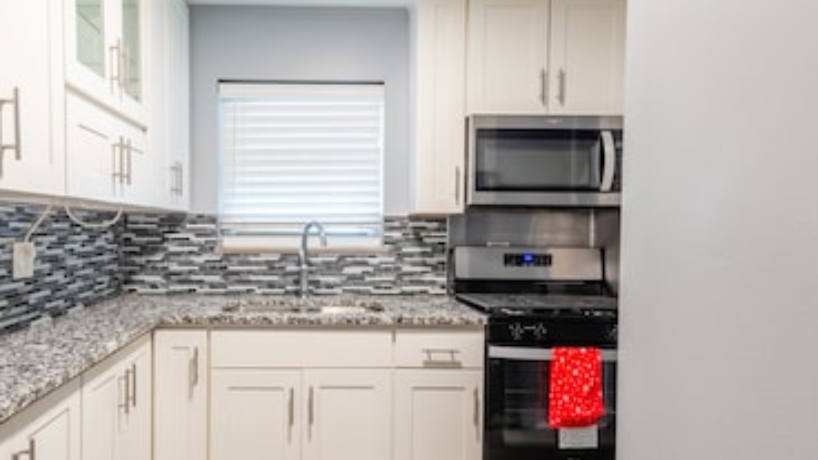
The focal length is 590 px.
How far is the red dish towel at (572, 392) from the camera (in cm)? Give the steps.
Endpoints: (576, 346), (576, 428)
Actual size ≈ 32.7 cm
Size in pixels = 428 − 346 = 82 px
Depth = focal length × actual size / size in pixels = 590 × 32.7 / 82 = 235.3 cm
